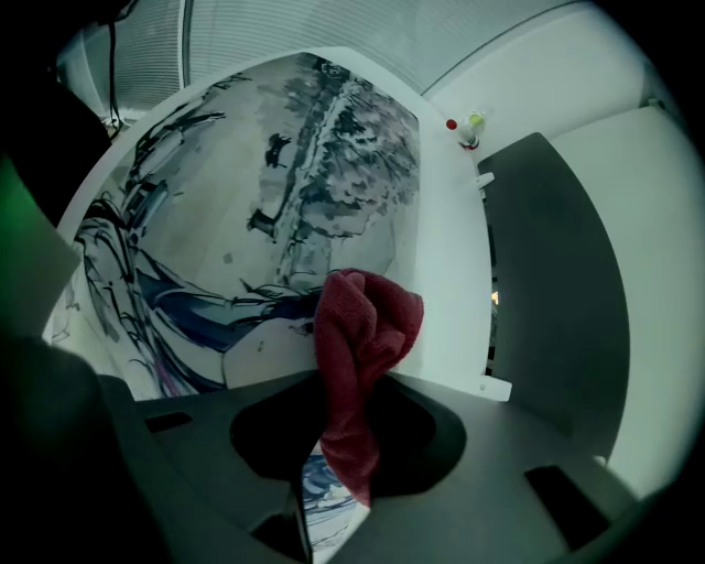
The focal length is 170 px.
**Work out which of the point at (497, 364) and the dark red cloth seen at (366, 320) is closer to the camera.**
The dark red cloth seen at (366, 320).

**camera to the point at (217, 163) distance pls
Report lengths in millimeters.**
Roughly 90mm from the viewpoint.

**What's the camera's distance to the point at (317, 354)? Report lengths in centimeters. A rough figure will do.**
The point at (317, 354) sits about 9cm away.

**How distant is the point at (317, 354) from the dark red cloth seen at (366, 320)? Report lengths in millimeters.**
Just about 33mm.

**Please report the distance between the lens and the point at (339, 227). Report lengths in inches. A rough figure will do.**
The camera is 5in from the point at (339, 227).

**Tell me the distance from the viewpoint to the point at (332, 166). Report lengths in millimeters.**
Its depth is about 141mm.

